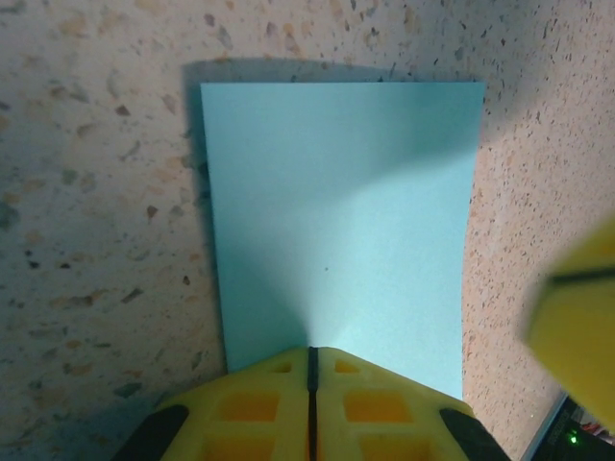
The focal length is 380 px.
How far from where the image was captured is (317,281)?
0.089 meters

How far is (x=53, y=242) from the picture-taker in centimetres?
5.2

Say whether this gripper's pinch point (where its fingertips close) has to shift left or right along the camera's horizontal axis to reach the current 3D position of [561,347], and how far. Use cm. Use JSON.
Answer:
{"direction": "right", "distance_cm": 4.3}

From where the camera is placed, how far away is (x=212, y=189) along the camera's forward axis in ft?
0.214

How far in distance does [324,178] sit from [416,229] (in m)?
0.044

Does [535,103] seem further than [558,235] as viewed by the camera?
No

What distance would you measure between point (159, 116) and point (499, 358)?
212 mm

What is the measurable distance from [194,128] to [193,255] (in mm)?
22

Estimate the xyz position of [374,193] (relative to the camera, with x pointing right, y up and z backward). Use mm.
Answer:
(17, 9, -95)

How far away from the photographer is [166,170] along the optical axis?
0.196 feet

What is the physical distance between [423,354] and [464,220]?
5.2 cm

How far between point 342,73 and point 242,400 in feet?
0.225

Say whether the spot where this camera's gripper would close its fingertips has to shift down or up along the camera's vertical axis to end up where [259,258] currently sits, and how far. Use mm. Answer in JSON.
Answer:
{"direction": "up", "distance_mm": 28}

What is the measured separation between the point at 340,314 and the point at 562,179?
170 mm

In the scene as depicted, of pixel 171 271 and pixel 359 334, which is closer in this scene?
pixel 171 271

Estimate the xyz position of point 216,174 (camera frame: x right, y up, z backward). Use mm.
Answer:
(-16, 10, -65)

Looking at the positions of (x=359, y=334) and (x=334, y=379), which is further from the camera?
(x=359, y=334)

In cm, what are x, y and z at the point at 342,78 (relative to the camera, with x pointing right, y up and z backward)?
(0.7, 3.2, -7.9)

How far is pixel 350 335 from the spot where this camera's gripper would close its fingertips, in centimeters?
1.6

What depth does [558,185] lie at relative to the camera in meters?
0.196

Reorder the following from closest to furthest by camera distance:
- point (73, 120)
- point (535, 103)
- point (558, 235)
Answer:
1. point (73, 120)
2. point (535, 103)
3. point (558, 235)

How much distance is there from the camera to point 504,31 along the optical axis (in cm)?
11.9

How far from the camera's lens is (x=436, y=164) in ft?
0.364

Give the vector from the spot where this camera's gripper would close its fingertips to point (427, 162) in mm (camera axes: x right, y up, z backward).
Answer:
(33, 54, -15)

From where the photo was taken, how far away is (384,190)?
97 millimetres

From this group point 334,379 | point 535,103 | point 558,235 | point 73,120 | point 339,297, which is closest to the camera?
point 73,120

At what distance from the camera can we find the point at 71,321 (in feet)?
0.183
